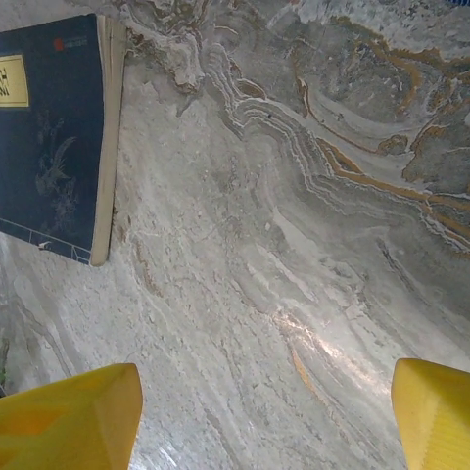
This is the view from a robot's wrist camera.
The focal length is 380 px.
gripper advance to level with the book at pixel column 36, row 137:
17cm
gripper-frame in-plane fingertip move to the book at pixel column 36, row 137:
left 14cm / up 3cm
